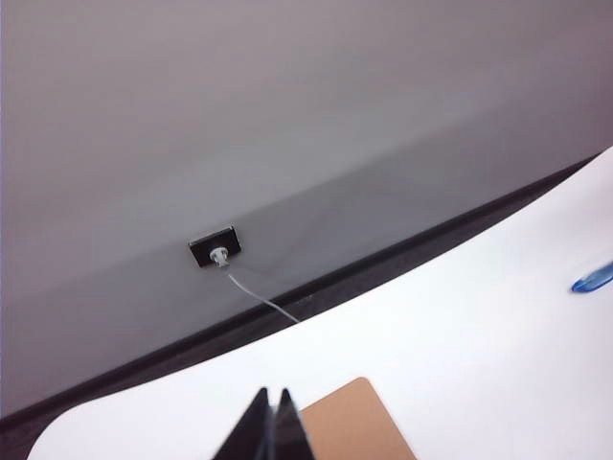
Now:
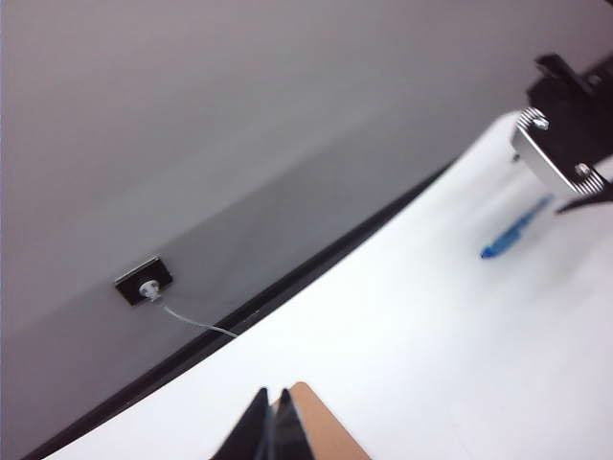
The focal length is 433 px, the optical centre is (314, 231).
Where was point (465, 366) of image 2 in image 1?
[535, 400]
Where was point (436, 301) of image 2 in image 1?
[514, 326]
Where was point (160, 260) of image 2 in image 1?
[233, 230]
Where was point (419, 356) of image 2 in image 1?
[487, 379]
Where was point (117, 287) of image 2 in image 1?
[191, 247]
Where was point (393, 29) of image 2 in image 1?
[507, 33]
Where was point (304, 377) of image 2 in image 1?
[364, 373]
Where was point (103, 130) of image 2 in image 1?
[208, 99]
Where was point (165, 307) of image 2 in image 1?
[229, 274]
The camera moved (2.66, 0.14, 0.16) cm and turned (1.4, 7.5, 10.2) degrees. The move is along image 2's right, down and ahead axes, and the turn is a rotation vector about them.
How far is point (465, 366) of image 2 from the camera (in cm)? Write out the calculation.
In image 1: (535, 400)
Lens distortion: small
Corrected for the turn = (535, 400) rotated by (-1.4, -7.5, -10.2) degrees = (495, 367)
Parallax in x = 495 - 465 = 30 px
Pixels from centre = 495 - 314 = 181 px
Depth = (focal length * move right - pixels from centre * move ahead) / parallax = (433 * 2.66 - 181 * 0.16) / 30 = (1151.78 - 28.96) / 30 = 1122.82 / 30 = 37.4 cm
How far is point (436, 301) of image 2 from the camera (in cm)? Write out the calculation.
In image 1: (514, 326)
Lens distortion: small
Corrected for the turn = (514, 326) rotated by (-1.4, -7.5, -10.2) degrees = (463, 302)
Parallax in x = 463 - 436 = 27 px
Pixels from centre = 463 - 314 = 149 px
Depth = (focal length * move right - pixels from centre * move ahead) / parallax = (433 * 2.66 - 149 * 0.16) / 27 = (1151.78 - 23.84) / 27 = 1127.94 / 27 = 41.8 cm
